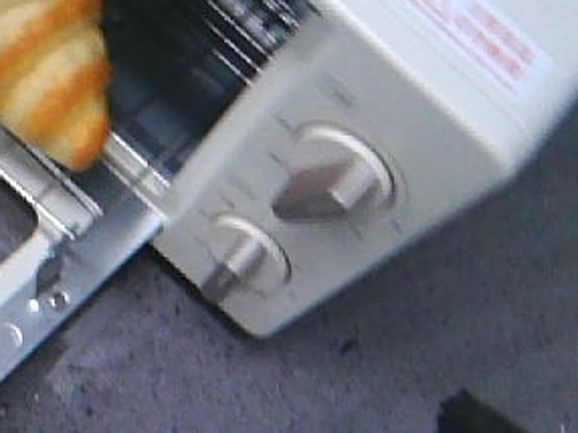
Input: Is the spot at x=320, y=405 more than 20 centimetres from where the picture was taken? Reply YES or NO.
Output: YES.
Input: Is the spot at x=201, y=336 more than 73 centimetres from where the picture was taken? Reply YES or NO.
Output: NO.
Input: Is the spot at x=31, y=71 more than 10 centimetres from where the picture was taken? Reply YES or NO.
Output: YES.
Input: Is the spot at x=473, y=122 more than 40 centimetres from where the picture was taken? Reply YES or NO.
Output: NO.
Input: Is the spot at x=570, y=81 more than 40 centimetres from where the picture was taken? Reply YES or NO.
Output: NO.
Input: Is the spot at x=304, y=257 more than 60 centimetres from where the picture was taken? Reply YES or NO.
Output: NO.
